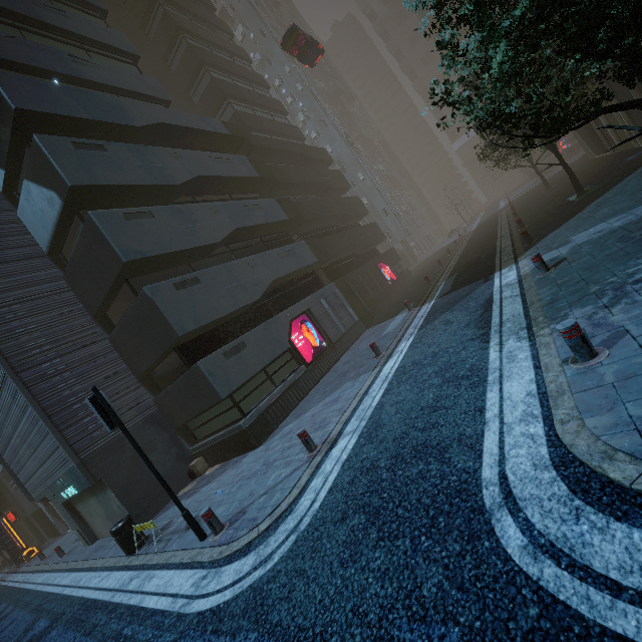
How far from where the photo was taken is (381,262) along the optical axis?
27172mm

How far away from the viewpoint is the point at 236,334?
14.0m

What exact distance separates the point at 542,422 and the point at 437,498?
156 centimetres

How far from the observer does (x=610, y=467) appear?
2830mm

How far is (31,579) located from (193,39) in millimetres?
36004

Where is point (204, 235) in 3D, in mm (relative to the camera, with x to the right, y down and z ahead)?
(-4918, -3609, 13508)

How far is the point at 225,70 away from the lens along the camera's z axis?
86.2 feet

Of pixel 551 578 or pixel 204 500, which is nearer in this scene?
pixel 551 578

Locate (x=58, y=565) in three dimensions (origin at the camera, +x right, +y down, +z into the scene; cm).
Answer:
(-1165, 1085, 1426)

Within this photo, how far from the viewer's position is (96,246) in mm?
10914

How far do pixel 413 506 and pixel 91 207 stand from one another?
14006 millimetres

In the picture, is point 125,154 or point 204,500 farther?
point 125,154

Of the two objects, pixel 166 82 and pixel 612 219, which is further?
pixel 166 82

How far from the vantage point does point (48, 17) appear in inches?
572

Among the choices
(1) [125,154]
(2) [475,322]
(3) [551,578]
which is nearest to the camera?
(3) [551,578]

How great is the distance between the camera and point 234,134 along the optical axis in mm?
19109

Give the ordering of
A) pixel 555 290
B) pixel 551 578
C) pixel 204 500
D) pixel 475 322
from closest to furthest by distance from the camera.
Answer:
pixel 551 578 → pixel 555 290 → pixel 475 322 → pixel 204 500

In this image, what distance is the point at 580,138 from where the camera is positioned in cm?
2486

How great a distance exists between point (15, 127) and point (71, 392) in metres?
9.18

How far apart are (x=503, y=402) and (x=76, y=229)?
1460 centimetres

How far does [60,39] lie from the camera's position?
1477 centimetres

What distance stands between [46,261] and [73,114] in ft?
18.2

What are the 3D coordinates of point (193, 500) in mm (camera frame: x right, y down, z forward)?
(-3997, 5596, 10031)
